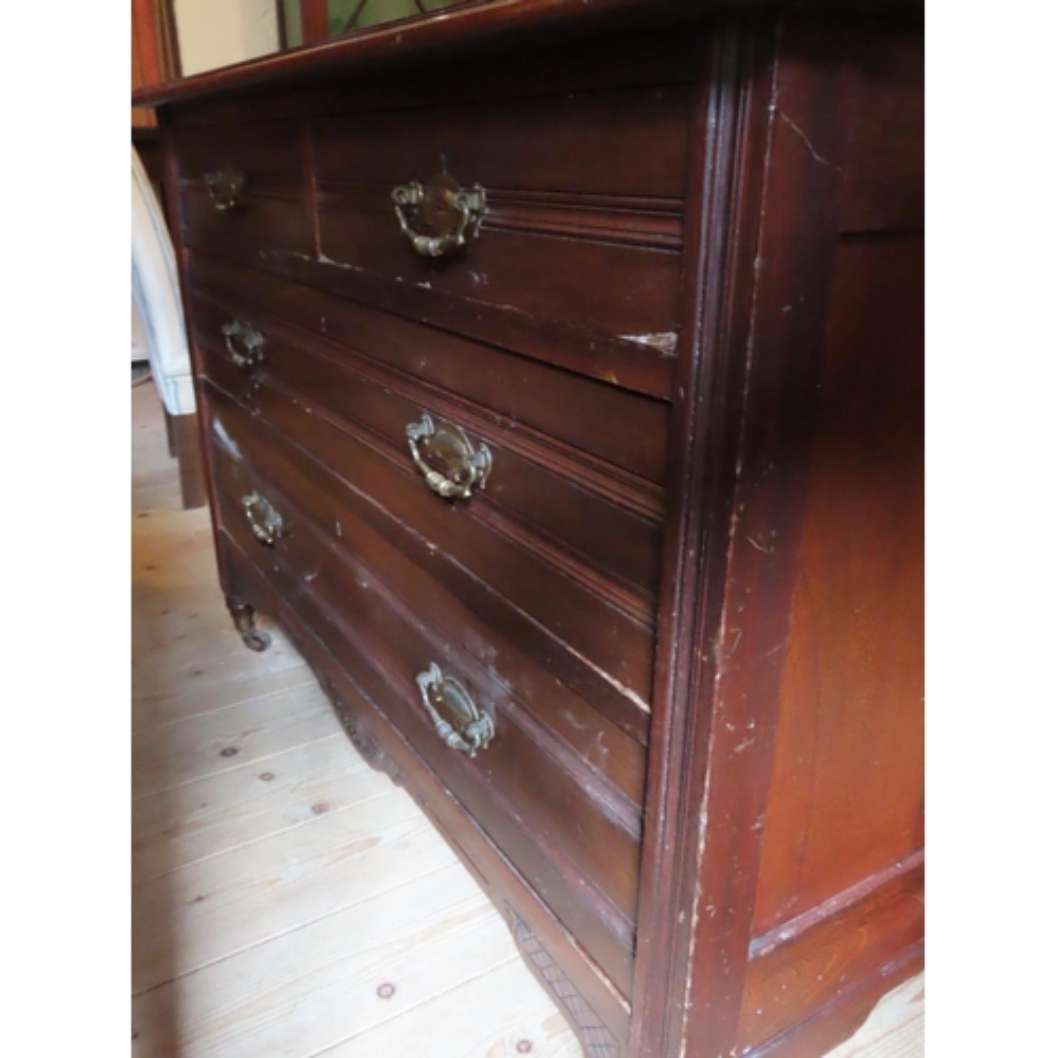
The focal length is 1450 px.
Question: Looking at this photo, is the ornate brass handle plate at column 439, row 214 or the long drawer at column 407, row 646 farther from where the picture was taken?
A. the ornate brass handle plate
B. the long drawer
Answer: B

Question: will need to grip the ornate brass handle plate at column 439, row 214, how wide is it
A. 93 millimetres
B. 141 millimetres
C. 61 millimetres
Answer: A

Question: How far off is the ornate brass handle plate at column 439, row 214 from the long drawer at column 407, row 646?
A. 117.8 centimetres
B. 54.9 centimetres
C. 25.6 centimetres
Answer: B

